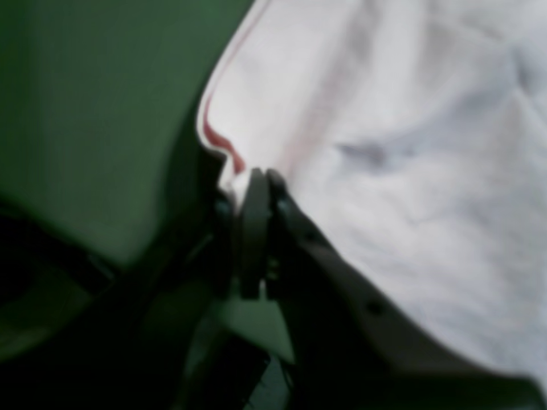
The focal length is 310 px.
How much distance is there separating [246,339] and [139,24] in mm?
137

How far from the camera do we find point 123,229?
0.117m

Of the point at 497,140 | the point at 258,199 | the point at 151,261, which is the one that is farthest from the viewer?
the point at 497,140

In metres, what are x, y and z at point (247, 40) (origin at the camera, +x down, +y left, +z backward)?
(-0.065, 0.011, -0.122)

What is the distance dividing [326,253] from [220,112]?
0.073 m

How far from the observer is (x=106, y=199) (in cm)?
11.3

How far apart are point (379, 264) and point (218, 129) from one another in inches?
3.68

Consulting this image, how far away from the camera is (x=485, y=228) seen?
163 mm

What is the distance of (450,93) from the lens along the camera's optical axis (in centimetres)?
14.4

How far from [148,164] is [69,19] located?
0.193 ft

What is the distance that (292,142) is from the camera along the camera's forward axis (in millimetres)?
128

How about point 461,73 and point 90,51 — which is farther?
point 461,73

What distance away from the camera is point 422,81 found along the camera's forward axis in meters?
0.140

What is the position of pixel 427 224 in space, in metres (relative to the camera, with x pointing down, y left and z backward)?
(0.009, -0.072, -0.153)

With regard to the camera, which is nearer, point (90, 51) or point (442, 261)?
point (90, 51)

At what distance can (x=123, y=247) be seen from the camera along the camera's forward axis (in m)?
0.117

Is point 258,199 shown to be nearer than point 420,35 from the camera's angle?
Yes

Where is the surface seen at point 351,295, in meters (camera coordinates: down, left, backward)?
(0.019, -0.016, -0.065)

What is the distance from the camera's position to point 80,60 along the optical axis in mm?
107

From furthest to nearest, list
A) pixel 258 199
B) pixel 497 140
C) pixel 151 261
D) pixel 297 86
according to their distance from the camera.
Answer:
pixel 497 140 → pixel 297 86 → pixel 258 199 → pixel 151 261

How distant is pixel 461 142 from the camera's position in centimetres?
15.4

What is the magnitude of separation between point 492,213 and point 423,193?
0.041 m

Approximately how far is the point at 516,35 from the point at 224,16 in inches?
5.07
